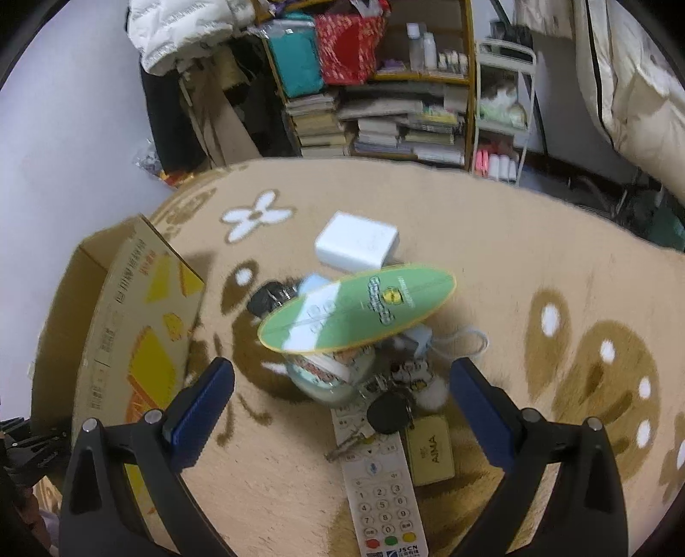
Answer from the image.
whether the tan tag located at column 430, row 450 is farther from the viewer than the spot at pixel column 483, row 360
No
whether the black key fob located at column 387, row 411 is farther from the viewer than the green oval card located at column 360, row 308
No
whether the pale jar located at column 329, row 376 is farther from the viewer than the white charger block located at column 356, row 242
No
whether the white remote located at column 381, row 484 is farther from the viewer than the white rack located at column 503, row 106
No
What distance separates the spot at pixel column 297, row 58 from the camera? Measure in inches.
I'd estimate 24.2 in.
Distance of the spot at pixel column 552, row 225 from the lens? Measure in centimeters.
22.9 cm or so.
